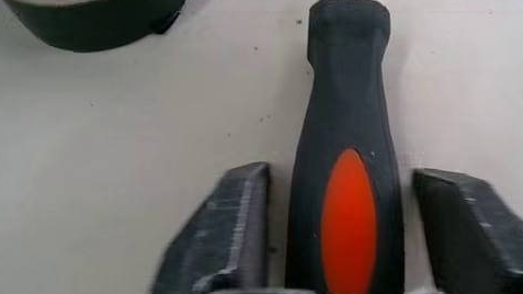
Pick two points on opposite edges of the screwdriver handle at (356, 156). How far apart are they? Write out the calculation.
True size ≈ 2.3 cm
Opposite edges: (296, 153), (395, 158)
Size in pixels = √((395 − 296)² + (158 − 153)²) = 99 px
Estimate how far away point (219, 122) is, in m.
0.117
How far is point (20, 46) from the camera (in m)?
0.124
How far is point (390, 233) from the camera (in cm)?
8.9
